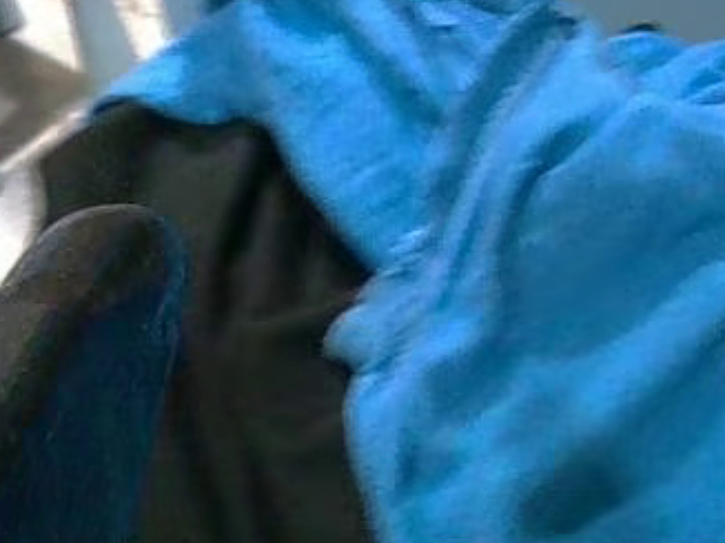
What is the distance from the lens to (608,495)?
0.213 metres

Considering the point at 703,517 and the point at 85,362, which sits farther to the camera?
the point at 703,517

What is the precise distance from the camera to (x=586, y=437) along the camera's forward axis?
0.701ft

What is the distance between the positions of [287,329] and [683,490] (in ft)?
0.428

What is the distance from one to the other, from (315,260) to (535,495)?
0.118 metres

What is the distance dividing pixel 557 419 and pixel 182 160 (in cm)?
18.0

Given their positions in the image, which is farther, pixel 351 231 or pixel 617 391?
pixel 351 231

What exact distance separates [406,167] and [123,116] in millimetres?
138

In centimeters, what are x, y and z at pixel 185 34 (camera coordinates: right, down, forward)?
(-7.1, -9.5, 35.8)

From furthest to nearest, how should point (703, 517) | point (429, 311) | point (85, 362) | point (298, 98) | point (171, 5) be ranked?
point (171, 5), point (298, 98), point (429, 311), point (703, 517), point (85, 362)

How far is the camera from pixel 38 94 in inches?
48.32

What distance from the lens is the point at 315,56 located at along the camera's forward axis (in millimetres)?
293

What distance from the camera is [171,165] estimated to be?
33.5cm

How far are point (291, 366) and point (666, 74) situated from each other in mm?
155

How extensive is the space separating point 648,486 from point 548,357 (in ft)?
0.126

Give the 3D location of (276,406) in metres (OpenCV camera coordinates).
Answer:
(-0.026, 0.041, 0.278)

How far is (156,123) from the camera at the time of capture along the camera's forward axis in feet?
1.131

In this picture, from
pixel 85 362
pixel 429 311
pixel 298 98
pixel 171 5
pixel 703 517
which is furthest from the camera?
pixel 171 5

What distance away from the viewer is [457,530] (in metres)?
0.225

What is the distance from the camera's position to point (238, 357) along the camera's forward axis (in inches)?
11.39

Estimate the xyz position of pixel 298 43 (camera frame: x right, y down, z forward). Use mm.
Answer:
(-22, -77, 300)

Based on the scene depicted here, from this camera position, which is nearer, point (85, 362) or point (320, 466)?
point (85, 362)

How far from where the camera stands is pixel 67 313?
0.074m
